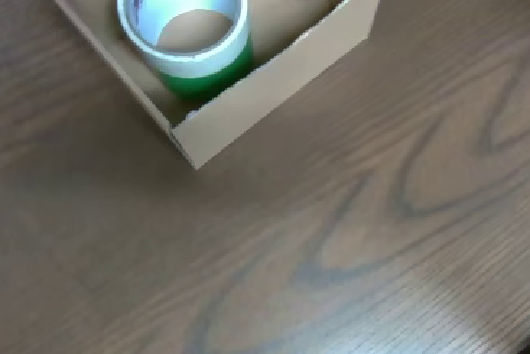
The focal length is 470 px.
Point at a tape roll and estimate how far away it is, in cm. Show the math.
Position in the image: (200, 72)
Edges: (132, 41), (250, 41)
Size in the image = 250 − 132 = 118 px
Actual size ≈ 8.1 cm
Depth = focal length × actual size ÷ size in the image = 470 × 8.1 ÷ 118 = 32.3 cm
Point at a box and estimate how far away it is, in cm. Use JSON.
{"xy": [331, 28], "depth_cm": 33.6}
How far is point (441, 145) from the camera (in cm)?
40.9
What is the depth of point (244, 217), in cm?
38.8
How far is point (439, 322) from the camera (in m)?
0.393
